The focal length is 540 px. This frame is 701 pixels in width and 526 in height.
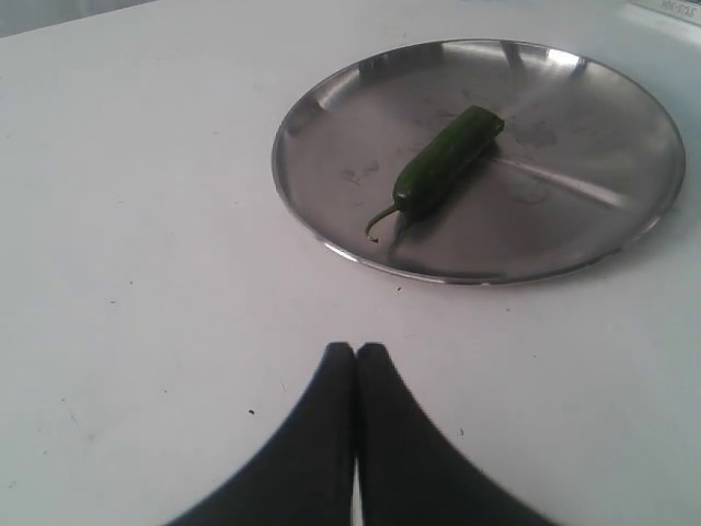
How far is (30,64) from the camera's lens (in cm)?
58.7

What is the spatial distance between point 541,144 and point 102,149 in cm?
33.9

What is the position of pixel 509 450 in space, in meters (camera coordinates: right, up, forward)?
(0.067, -0.089, 0.227)

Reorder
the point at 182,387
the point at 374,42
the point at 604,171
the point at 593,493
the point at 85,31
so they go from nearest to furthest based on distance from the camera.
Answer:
1. the point at 593,493
2. the point at 182,387
3. the point at 604,171
4. the point at 374,42
5. the point at 85,31

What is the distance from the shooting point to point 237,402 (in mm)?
257

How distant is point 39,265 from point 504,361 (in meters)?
0.285

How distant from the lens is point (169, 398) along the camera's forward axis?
262mm

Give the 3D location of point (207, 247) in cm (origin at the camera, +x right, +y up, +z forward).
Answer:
(-8.9, -0.5, 34.1)

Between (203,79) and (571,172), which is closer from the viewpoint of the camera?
(571,172)

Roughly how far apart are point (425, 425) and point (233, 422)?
186 millimetres

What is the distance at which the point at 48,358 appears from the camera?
28.8 centimetres

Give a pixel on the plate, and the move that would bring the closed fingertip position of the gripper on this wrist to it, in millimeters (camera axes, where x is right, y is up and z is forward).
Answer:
(619, 132), offset (180, 103, 245)

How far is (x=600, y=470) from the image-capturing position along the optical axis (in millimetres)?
218

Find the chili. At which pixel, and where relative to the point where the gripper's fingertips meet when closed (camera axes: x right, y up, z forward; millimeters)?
(440, 167), offset (55, 76, 215)

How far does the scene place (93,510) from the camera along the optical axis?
0.743 ft

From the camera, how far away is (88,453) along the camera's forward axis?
24.6cm

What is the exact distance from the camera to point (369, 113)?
0.423 metres

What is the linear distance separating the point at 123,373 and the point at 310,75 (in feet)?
1.065

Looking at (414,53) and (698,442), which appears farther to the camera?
(414,53)
